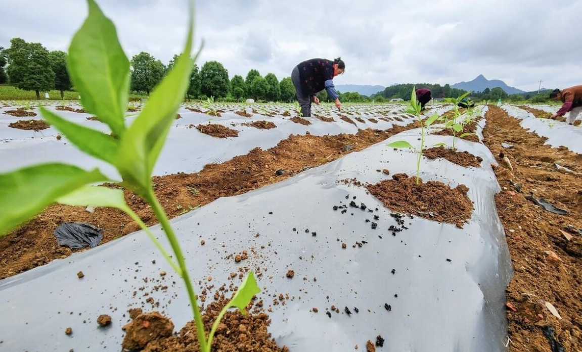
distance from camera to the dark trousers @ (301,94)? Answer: 171.0 inches
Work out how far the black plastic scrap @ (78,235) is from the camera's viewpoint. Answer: 55.0 inches
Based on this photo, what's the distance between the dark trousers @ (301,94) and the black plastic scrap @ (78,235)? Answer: 135.9 inches
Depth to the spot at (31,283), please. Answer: 36.7 inches
